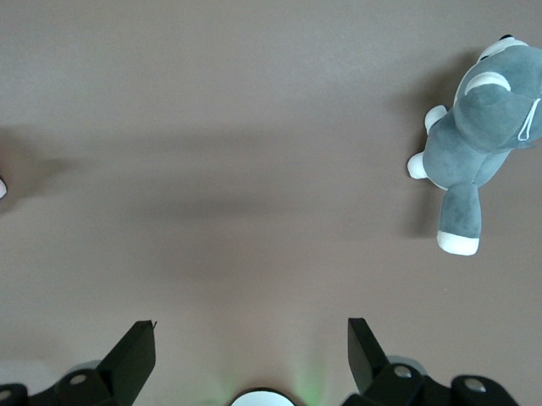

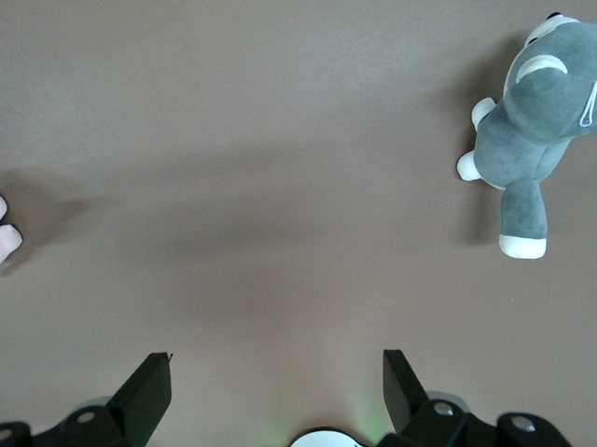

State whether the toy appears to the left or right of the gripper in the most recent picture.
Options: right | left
right
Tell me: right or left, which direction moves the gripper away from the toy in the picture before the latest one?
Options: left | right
left
